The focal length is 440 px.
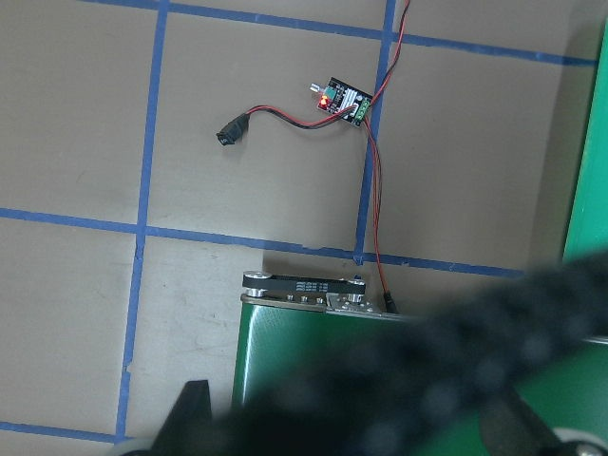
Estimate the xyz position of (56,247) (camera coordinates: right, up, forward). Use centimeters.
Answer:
(-27.1, -1.9, 47.7)

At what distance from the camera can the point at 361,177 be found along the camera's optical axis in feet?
1.57

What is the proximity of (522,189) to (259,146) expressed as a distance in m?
0.29

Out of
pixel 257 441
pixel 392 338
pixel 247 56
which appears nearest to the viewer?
pixel 257 441

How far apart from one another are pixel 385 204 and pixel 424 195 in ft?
0.14

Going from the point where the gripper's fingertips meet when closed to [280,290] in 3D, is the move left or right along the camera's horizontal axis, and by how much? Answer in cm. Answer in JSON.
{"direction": "left", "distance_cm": 3.7}

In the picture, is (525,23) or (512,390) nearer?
(512,390)

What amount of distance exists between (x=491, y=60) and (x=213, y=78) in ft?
0.98

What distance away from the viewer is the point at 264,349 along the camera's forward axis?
0.41 metres

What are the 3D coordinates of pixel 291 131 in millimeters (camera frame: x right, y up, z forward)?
(-17, 106, 474)

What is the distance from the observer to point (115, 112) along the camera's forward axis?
470 mm

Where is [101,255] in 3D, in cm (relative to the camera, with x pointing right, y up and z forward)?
(-22.3, -2.8, 47.9)

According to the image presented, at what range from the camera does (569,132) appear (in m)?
0.48

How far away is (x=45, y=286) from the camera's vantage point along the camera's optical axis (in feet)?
1.57

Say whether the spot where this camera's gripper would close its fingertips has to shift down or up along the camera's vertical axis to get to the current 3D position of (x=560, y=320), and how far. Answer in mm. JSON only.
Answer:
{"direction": "up", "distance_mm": 23}

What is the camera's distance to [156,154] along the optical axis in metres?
0.47

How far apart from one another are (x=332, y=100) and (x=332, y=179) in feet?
0.27

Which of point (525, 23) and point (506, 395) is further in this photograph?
point (525, 23)

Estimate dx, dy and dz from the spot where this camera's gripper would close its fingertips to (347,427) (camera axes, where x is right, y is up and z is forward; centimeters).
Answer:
(-0.1, -0.1, -3.1)

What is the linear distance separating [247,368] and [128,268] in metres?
0.18

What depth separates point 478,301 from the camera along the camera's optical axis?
0.17 metres

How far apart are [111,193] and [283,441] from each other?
0.42m

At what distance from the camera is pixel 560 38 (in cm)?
47.2

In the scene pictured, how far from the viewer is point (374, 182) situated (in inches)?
18.86

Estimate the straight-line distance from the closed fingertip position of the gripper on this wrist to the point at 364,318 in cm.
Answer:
25.9

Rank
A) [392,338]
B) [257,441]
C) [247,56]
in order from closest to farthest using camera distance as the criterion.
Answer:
1. [257,441]
2. [392,338]
3. [247,56]

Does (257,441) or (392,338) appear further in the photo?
(392,338)
